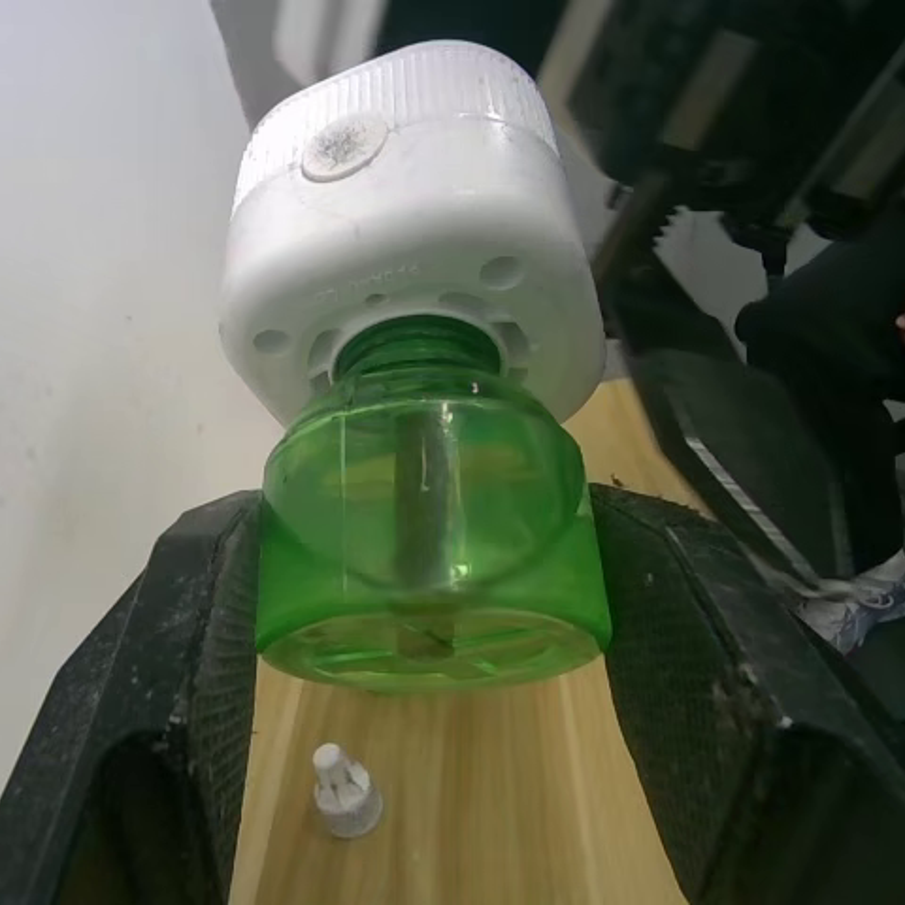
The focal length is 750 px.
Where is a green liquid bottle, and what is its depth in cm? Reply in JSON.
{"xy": [430, 560], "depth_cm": 8.0}
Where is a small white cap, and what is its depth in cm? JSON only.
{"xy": [347, 796], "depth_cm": 34.0}
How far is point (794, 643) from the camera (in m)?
0.062
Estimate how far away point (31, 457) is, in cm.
35.4
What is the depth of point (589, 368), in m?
0.106
